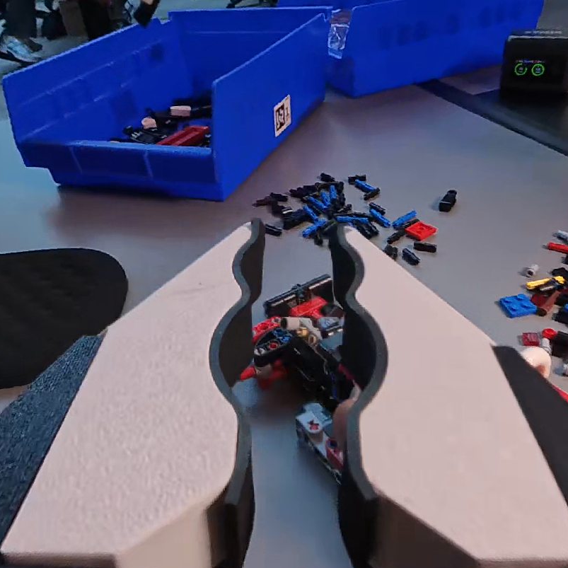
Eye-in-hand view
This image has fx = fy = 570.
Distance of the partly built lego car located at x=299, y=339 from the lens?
29.1 centimeters
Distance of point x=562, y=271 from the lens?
35.3 centimeters
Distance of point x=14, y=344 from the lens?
33.0 centimeters
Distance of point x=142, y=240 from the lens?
45.1 centimeters
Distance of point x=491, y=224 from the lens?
41.5 centimeters
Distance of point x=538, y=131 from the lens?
54.3 centimeters
